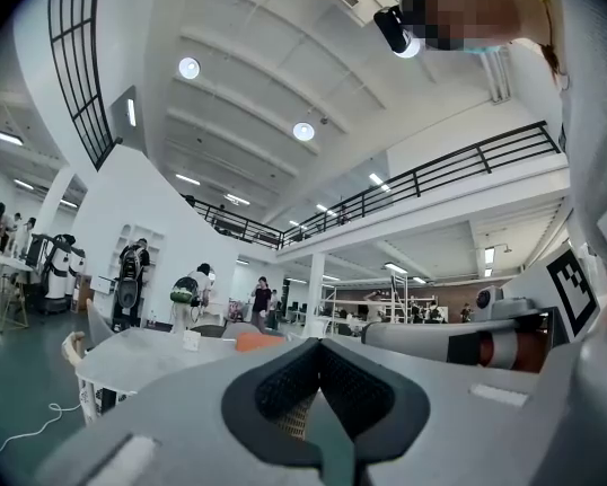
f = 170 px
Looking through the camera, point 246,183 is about 7.47 m away.
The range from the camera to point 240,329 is 1.19 m.
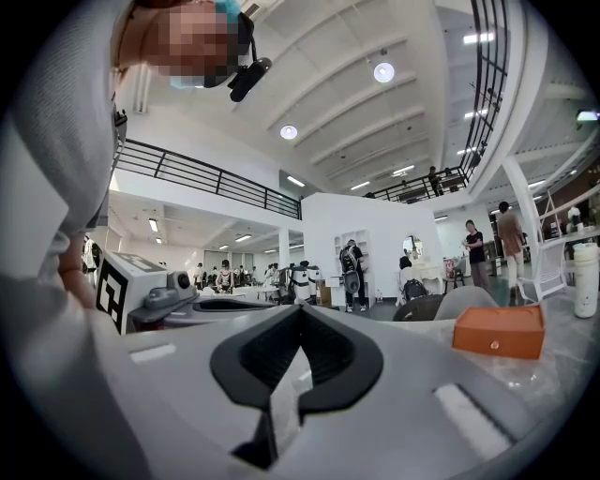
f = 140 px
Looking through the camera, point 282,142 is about 5.19 m away.
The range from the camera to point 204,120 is 2.99 m.
